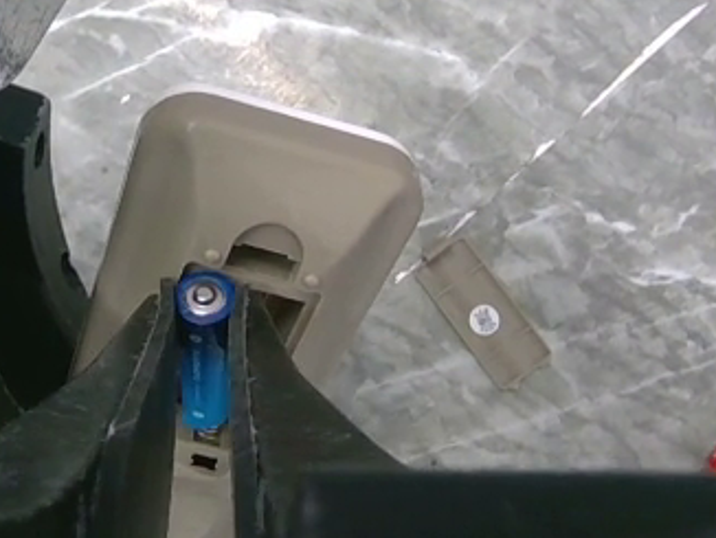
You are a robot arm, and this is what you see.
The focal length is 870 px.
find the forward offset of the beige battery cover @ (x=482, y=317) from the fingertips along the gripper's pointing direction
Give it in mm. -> 95
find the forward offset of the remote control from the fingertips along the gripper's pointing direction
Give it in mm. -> 9
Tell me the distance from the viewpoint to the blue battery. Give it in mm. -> 148
